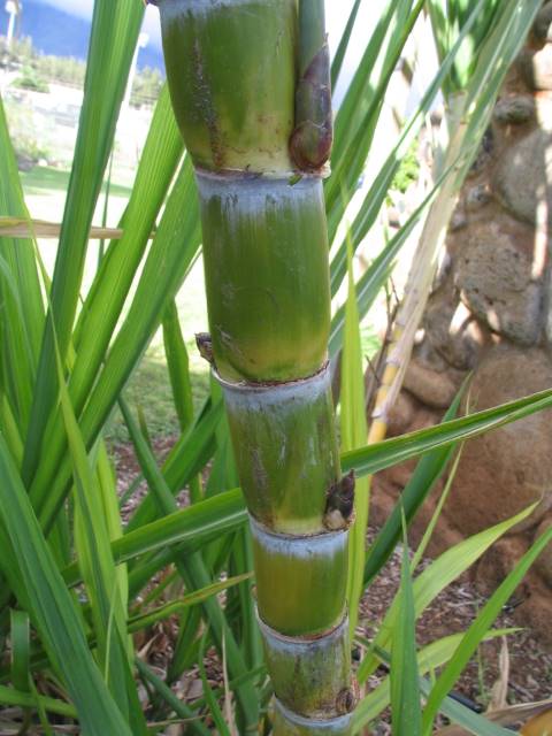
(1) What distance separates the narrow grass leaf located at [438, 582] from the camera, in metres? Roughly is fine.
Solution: 0.74
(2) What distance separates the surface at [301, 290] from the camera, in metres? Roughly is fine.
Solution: 0.48
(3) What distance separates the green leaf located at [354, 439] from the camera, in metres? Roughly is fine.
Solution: 0.66
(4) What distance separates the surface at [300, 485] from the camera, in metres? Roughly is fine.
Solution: 0.51
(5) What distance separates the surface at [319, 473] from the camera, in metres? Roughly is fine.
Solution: 0.51
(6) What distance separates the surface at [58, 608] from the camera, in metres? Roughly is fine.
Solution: 0.59
